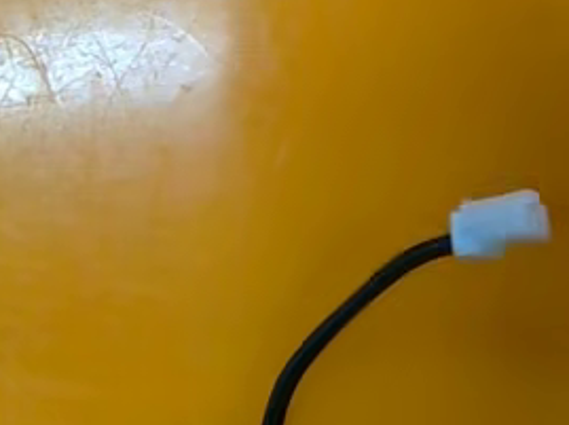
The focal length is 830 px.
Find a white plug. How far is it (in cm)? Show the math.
Pixel: (489, 227)
Edge pixels: (452, 235), (549, 215)
Span in the image = sqrt((549 - 452)**2 + (235 - 215)**2) = 99 px
Real span ~ 1.2 cm
Distance = focal length * real span / span in the image = 830 * 1.2 / 99 = 10.1 cm
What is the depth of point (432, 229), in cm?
10.0
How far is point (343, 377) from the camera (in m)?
0.103
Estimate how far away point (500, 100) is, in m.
0.097
